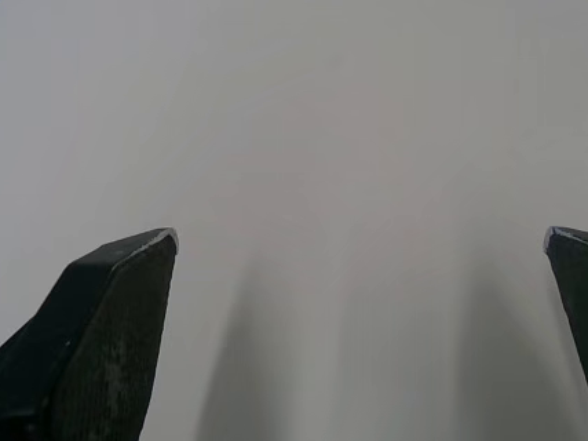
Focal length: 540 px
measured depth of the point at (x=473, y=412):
10.5cm
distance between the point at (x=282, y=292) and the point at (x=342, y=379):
2.5cm
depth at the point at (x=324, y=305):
12.6cm
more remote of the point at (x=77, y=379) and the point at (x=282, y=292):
the point at (x=282, y=292)
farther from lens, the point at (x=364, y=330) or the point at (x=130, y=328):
the point at (x=364, y=330)
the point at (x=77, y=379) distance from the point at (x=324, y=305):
7.1cm
